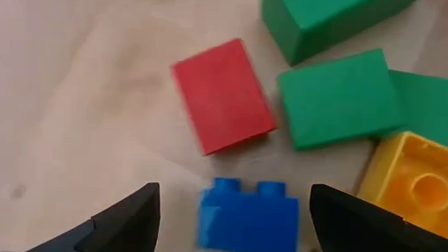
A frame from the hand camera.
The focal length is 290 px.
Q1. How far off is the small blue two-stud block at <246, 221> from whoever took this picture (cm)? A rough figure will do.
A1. 9 cm

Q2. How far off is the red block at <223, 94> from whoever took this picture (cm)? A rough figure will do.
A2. 11 cm

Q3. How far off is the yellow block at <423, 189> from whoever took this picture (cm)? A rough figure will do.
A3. 10 cm

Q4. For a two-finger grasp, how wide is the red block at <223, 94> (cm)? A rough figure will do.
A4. 3 cm

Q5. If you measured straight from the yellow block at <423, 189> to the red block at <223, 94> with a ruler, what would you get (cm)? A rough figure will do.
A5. 8 cm

